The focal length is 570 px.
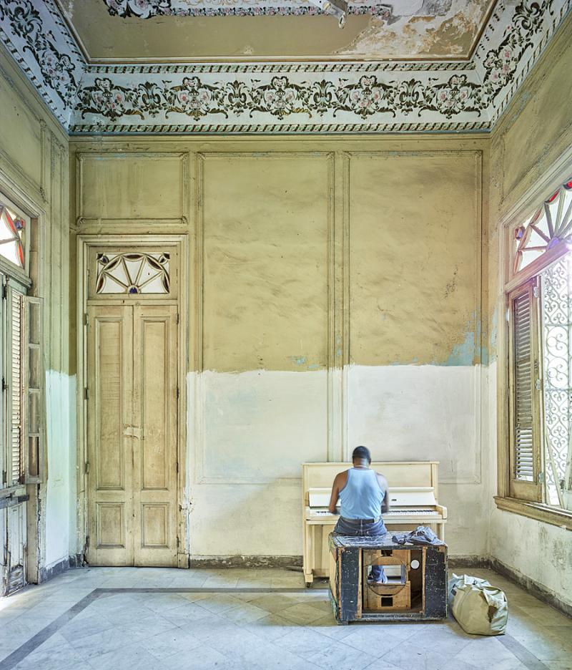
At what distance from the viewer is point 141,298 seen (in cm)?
569

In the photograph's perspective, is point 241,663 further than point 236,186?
No

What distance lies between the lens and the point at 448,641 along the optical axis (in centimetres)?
377

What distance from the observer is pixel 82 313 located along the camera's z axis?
5676mm

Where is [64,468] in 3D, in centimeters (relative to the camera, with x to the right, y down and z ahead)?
(-211, 127, 543)

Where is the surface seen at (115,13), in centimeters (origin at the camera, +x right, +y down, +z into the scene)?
(-148, -278, 493)

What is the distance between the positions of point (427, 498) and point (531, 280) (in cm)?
214

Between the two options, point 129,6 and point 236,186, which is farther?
point 236,186

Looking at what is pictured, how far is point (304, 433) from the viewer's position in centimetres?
559

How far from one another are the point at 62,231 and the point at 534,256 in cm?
441

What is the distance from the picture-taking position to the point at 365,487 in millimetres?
4344

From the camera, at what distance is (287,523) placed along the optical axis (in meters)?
5.49

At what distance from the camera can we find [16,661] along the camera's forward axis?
3.54 meters

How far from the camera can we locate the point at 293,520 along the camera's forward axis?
5.49 metres

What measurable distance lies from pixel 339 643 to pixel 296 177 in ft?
13.6

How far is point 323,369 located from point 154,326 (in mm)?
1744

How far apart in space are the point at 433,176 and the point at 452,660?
14.0 feet

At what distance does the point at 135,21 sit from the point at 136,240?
196cm

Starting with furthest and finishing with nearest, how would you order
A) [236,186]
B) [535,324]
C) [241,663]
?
[236,186]
[535,324]
[241,663]

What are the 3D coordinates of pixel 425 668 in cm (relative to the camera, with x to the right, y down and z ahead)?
(84, 200, 343)

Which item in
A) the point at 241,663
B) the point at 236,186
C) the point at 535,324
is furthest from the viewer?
the point at 236,186

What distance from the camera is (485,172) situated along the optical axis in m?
5.73

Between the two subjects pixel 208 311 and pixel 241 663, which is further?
pixel 208 311
